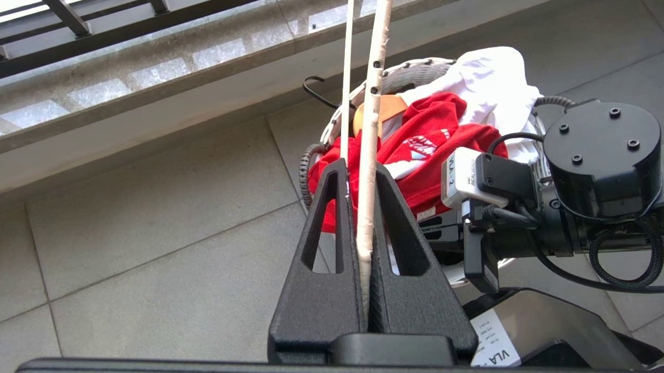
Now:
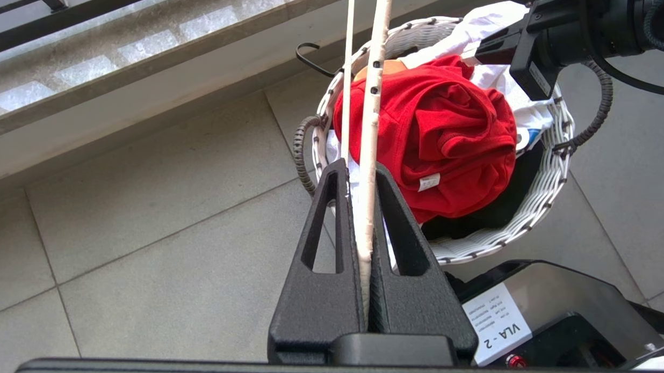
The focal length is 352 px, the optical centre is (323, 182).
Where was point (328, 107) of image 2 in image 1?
[331, 136]
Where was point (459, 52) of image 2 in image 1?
[453, 91]
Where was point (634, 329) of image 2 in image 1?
[617, 357]
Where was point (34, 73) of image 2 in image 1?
[52, 92]
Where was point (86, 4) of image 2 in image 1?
[108, 32]
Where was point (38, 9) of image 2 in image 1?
[64, 35]
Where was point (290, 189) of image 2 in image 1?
[288, 213]
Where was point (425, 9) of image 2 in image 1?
[422, 49]
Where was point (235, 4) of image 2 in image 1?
[246, 38]
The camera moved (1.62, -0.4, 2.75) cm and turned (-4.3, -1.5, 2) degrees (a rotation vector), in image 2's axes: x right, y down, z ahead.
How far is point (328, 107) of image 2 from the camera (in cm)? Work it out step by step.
Match in image 1: (331, 136)
Lens distortion: small
Without the rotation = (331, 136) rotated by (4.3, 1.5, -2) degrees = (338, 108)
Parallax in x = 338 - 328 = 10 px
Pixels from centre = 338 - 323 = 15 px
Depth = (focal length · move right - pixels from centre · move ahead) / parallax = (352 · 1.62 - 15 · 2.75) / 10 = (570.24 - 41.25) / 10 = 528.99 / 10 = 52.9 cm
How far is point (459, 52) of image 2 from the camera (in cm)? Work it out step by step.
Match in image 1: (453, 91)
Lens distortion: small
Without the rotation = (453, 91) rotated by (4.3, 1.5, -2) degrees = (463, 56)
Parallax in x = 463 - 459 = 4 px, too small to triangulate
Depth by eye ≈ 52.1 cm
